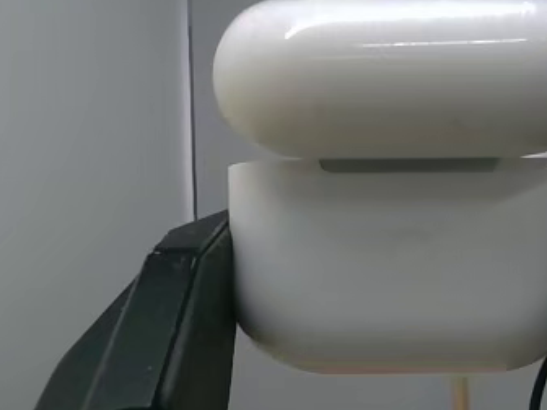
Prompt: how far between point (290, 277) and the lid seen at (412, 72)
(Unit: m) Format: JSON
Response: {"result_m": 0.032}

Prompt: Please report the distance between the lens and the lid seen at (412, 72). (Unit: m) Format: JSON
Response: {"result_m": 0.073}

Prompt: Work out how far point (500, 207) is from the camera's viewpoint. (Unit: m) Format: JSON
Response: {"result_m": 0.083}

